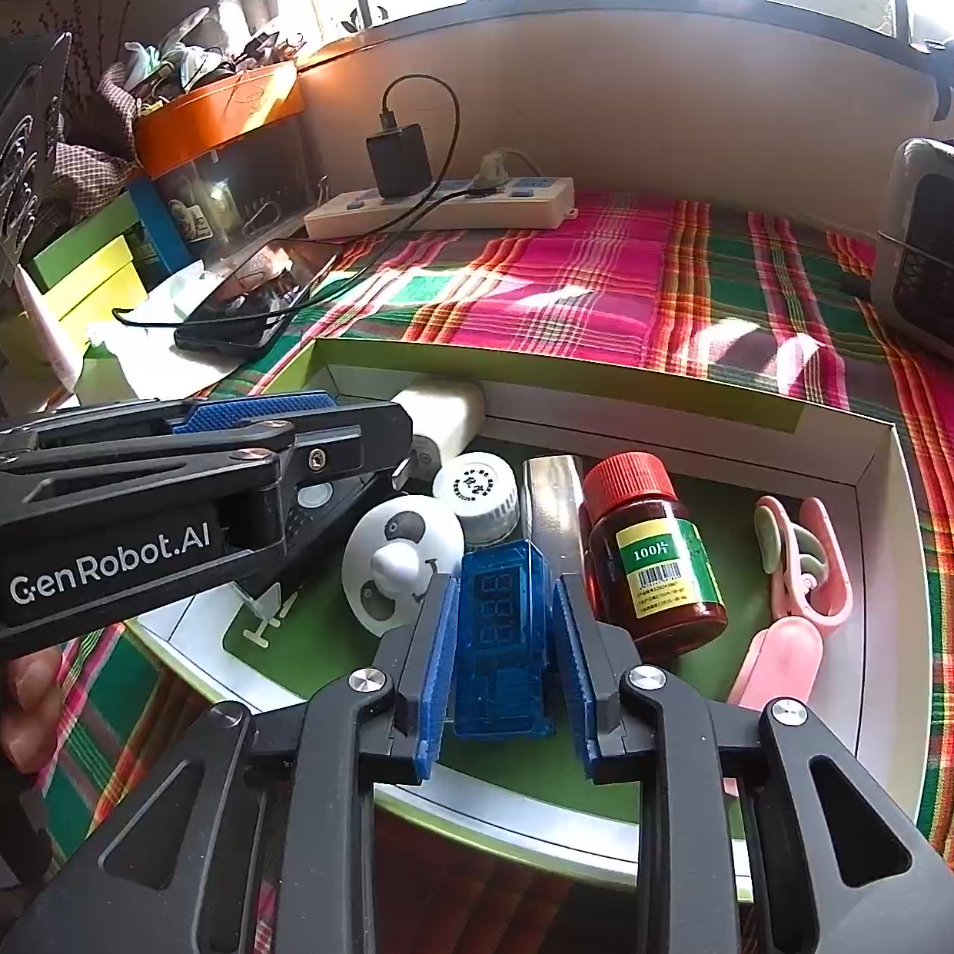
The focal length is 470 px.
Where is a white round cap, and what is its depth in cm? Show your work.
Pixel: (477, 493)
Endpoints: (455, 513), (513, 473)
Apparent size = √((513 - 455)² + (513 - 473)²) = 70 px
True size ≈ 2.3 cm
Distance from the camera = focal length · true size / apparent size = 470 · 2.3 / 70 = 15.4 cm
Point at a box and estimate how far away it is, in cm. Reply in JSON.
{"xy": [881, 570], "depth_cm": 11.5}
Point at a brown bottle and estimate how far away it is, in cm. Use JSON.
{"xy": [650, 563], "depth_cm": 11.2}
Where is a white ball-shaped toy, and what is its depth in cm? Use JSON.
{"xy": [400, 563], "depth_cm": 13.0}
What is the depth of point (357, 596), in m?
0.14
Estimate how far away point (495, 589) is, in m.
0.12
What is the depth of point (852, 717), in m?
0.10
